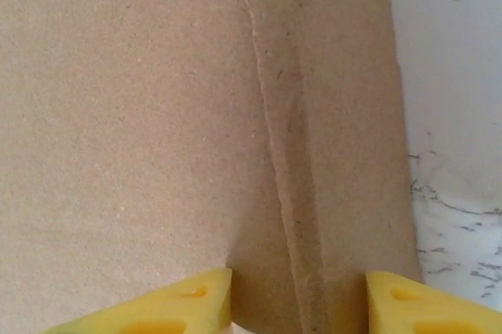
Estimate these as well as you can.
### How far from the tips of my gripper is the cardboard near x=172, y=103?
Roughly 4.9cm.

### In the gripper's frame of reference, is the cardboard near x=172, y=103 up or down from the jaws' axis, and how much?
Up: 3.6cm.

